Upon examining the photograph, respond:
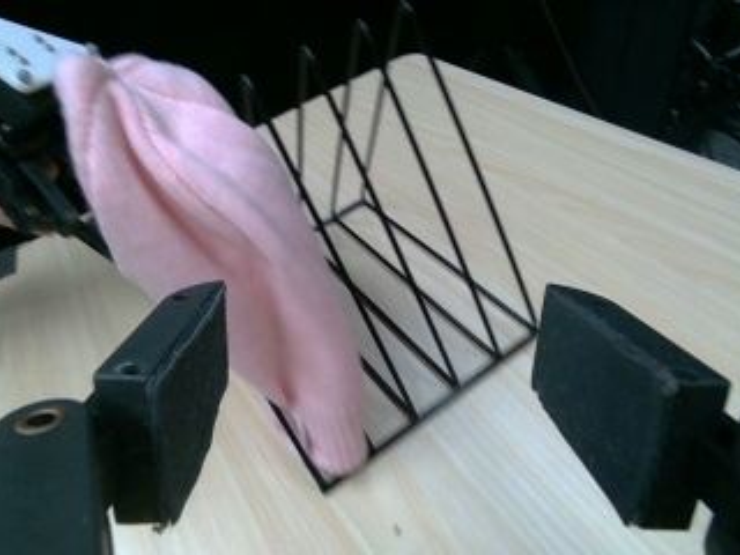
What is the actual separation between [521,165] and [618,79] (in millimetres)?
1119

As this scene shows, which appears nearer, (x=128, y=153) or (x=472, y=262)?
(x=128, y=153)

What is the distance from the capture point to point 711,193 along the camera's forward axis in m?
0.380

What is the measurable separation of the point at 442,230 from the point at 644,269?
5.40 inches

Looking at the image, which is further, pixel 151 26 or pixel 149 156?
pixel 151 26

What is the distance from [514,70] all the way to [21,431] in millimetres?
1575

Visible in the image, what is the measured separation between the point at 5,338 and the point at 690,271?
0.506 meters

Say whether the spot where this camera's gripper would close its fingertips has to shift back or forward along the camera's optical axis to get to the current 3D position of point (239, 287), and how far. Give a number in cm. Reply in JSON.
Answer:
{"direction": "forward", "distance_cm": 9.1}

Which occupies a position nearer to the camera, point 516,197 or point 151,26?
point 516,197

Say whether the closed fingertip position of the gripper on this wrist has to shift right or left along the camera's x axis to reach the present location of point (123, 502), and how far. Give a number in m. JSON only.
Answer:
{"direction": "left", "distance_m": 0.035}

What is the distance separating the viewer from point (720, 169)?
394 mm

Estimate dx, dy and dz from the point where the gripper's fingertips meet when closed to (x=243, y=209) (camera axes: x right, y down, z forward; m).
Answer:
(-0.046, -0.031, 0.065)

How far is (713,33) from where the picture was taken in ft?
4.422

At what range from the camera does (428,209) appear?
0.414 m

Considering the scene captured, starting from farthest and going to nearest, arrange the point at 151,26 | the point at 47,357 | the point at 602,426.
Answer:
the point at 151,26, the point at 47,357, the point at 602,426

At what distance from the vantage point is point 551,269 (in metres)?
0.352

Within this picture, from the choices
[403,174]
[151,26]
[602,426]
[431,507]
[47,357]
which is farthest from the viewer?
[151,26]

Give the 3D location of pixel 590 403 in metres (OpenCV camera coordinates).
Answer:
(0.037, 0.021, 0.086)

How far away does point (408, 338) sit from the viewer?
325 millimetres

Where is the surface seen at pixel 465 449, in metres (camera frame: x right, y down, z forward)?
(0.051, 0.093, 0.274)

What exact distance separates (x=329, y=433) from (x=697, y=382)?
20.0cm

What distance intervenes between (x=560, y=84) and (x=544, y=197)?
4.070 feet

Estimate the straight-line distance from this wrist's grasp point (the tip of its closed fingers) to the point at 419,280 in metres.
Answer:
0.251

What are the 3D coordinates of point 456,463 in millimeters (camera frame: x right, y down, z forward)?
(45, 99, 270)

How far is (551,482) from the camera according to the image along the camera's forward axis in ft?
0.844

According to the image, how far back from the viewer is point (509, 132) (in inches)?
18.54

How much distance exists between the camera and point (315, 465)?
0.908ft
